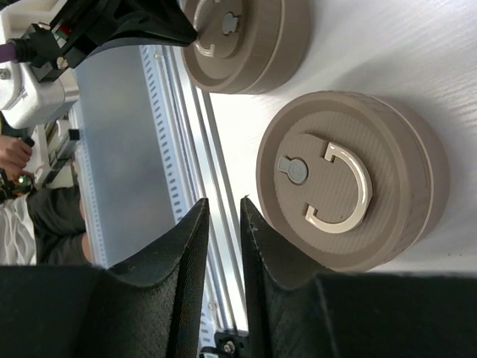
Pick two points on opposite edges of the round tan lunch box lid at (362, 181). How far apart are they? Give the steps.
True span ≈ 12.2 cm
Edge pixels: (257, 181), (448, 181)
Span in the image = 448 − 257 = 191 px
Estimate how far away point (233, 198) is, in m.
0.376
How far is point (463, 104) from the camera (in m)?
0.196
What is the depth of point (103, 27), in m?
0.199
